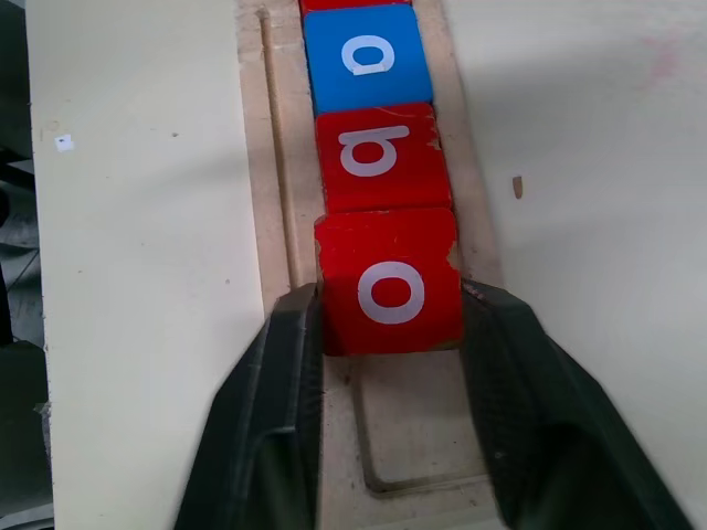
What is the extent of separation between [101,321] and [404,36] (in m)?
0.115

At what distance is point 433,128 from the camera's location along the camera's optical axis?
4.50 inches

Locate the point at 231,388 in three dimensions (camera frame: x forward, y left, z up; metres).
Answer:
(0.065, 0.017, -0.018)

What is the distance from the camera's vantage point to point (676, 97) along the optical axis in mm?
134

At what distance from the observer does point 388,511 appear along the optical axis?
10.2 centimetres

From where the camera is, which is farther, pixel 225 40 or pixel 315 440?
pixel 225 40

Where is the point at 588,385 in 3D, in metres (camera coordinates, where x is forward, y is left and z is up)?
(0.064, -0.035, -0.018)

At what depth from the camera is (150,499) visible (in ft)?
0.350

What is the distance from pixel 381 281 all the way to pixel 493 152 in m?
0.059

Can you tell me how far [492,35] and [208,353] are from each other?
126 millimetres

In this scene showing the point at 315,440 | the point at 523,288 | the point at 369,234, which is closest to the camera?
the point at 315,440

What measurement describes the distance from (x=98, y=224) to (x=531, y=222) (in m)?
0.121

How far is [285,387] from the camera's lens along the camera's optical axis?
2.50 inches

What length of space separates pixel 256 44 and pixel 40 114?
0.067 m

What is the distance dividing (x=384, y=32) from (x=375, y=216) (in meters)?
0.061

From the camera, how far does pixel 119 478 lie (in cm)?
10.8

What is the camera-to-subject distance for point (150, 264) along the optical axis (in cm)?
11.9

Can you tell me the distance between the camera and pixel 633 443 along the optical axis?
59mm

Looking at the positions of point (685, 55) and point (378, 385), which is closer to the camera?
point (378, 385)

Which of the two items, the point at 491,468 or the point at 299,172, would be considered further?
the point at 299,172

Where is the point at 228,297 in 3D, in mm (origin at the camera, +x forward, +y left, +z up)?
(117, 32, -9)

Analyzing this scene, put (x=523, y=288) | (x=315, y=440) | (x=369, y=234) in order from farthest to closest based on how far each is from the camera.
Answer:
(x=523, y=288), (x=369, y=234), (x=315, y=440)

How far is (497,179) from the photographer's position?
0.123m
